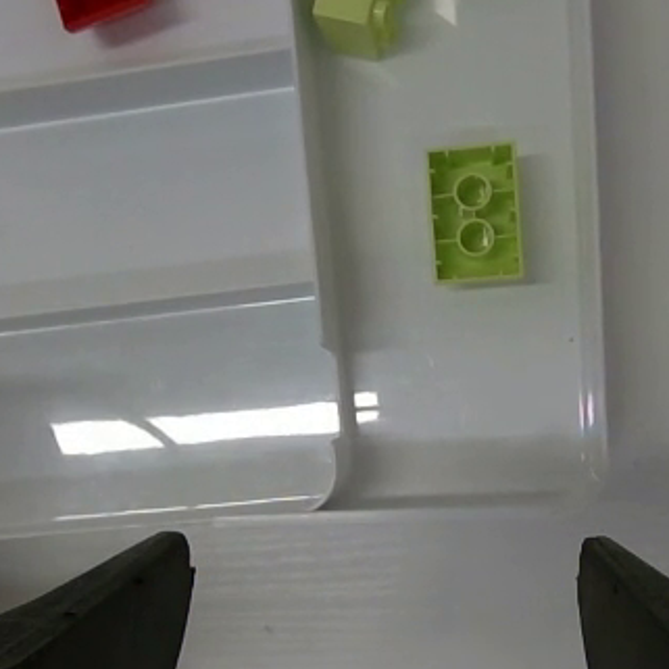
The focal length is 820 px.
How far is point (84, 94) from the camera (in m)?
0.313
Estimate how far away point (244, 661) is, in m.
0.326
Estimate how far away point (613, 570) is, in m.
0.123
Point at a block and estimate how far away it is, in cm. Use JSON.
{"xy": [474, 178], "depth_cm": 28.6}
